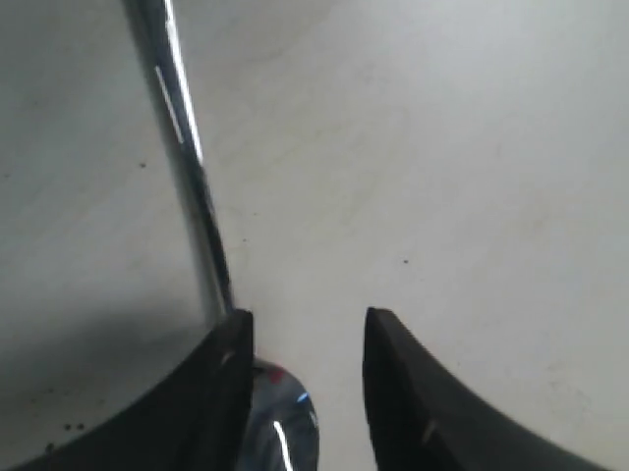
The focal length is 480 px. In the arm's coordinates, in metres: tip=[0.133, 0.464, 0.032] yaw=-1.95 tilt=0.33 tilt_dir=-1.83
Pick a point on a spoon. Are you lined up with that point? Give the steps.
Spoon: pixel (192, 157)
Spot straight below the gripper: (271, 280)
Gap right in the picture ~ -0.023 m
Gap up in the picture ~ 0.041 m
Picture right, in the arm's axes = (cos(yaw), sin(yaw)) = (cos(-1.95), sin(-1.95)) = (-0.370, -0.929)
Picture up, in the arm's axes = (-sin(yaw), cos(yaw)) = (0.929, -0.370)
Move = gap right * picture right + gap up * picture up = -0.023 * (-0.370, -0.929) + 0.041 * (0.929, -0.370) = (0.047, 0.006) m
Goal = tip + move = (0.133, 0.464) + (0.047, 0.006) = (0.180, 0.470) m
Length of the move = sqrt(0.047**2 + 0.006**2) = 0.047 m
Lined up (within 0.02 m)? 0.047 >= 0.02, so no
